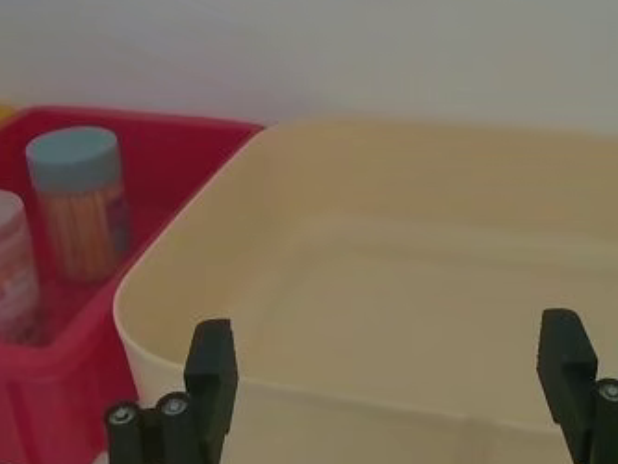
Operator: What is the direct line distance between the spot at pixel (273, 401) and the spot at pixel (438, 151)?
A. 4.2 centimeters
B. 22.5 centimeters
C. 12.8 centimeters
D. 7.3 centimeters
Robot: B
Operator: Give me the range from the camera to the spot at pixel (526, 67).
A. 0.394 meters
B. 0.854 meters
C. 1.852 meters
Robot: A
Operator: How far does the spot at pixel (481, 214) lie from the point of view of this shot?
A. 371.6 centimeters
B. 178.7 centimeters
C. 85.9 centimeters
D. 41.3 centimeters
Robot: D
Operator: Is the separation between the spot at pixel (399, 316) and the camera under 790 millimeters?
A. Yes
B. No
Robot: A
